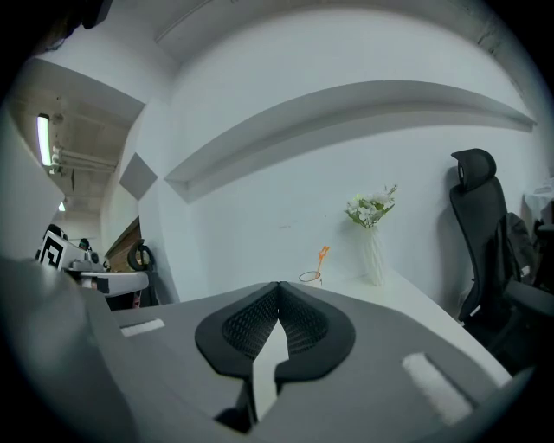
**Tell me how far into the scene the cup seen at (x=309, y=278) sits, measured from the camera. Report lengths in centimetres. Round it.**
Approximately 43 centimetres.

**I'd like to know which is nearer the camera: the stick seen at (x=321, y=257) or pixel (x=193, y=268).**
Pretty sure it's the stick seen at (x=321, y=257).

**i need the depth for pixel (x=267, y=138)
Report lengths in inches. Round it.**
Roughly 23 inches.

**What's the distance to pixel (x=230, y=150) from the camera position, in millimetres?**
Maybe 599 millimetres.

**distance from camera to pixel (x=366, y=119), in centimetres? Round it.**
Looks like 44 centimetres.

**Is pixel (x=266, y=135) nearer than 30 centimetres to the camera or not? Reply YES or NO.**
NO.

